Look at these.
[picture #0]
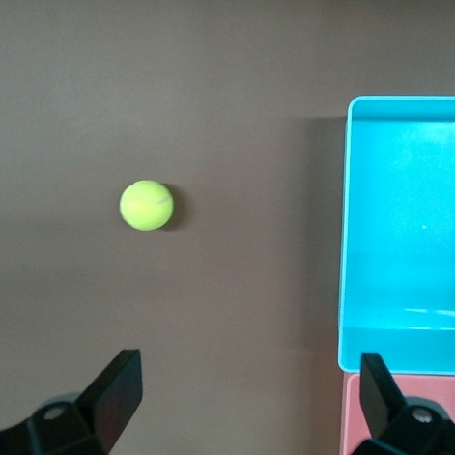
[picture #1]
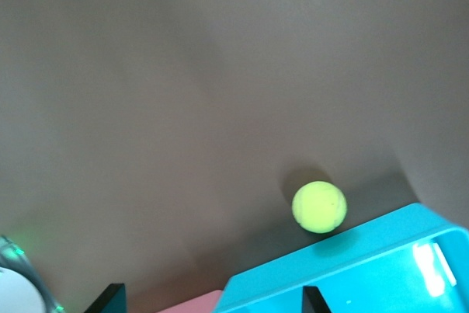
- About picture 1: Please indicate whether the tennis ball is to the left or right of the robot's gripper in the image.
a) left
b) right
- b
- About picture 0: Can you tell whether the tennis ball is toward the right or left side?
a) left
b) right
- a
